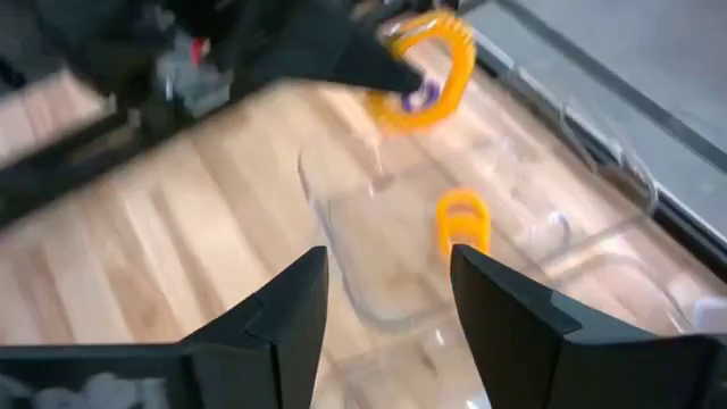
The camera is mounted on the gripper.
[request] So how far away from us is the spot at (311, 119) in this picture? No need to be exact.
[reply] 18 inches
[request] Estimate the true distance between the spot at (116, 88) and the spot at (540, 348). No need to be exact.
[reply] 17 inches
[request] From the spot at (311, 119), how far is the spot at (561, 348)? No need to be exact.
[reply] 17 inches
